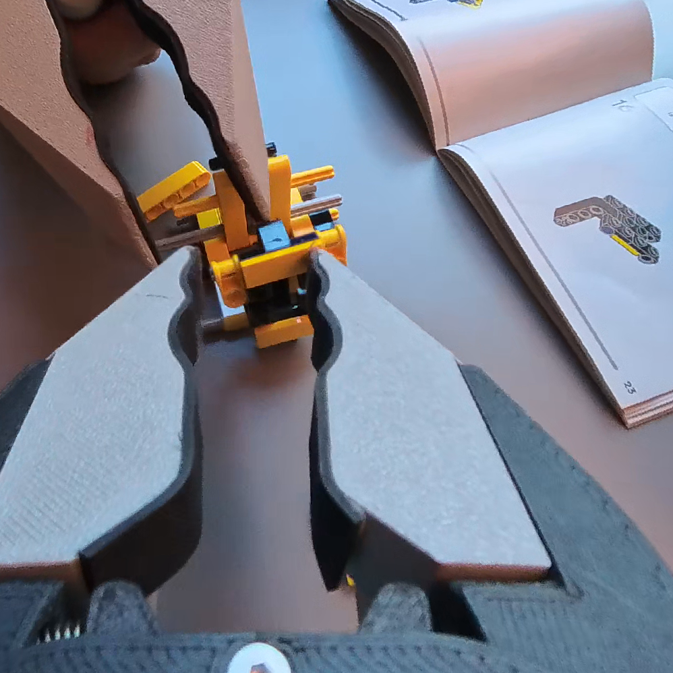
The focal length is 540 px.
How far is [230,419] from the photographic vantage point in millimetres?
173

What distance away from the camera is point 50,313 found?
18.3cm

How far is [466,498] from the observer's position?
0.076m

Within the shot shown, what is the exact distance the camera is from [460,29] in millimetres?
221

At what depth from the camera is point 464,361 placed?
7.39 inches

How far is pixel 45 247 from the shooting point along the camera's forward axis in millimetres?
195

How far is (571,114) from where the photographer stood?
22.8cm

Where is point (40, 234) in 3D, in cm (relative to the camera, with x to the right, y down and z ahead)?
(-11.8, -4.1, 19.7)

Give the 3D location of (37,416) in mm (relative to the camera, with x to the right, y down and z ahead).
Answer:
(-46, 12, 78)

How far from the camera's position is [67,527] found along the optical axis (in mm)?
64

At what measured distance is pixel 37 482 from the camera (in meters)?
0.068

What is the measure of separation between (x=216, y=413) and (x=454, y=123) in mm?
149

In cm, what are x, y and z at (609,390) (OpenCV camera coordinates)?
(8.0, 1.6, 18.1)
